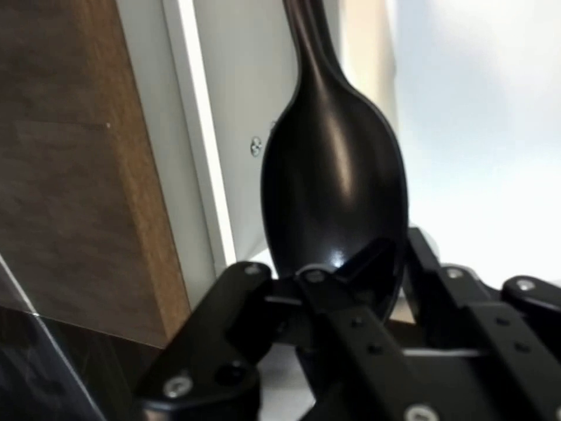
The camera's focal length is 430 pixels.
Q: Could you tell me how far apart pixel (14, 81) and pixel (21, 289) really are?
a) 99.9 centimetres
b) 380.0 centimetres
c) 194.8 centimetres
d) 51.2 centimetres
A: a) 99.9 centimetres
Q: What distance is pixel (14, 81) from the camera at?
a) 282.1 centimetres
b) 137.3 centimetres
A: b) 137.3 centimetres
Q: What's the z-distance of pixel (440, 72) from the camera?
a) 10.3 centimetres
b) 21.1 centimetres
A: b) 21.1 centimetres
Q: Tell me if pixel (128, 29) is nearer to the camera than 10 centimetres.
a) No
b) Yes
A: a) No
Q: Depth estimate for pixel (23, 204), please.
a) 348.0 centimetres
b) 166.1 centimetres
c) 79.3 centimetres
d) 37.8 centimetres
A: b) 166.1 centimetres
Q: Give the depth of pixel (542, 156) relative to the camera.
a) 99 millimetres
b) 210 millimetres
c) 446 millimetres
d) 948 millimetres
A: b) 210 millimetres
